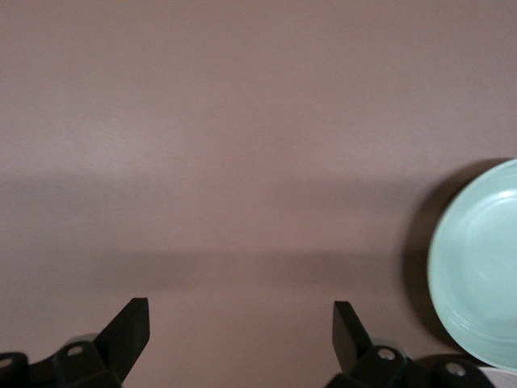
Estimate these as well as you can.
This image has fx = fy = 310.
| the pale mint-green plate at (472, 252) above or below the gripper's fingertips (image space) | above |
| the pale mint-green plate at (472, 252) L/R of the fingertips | right |
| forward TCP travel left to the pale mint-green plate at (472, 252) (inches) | 5.0 |
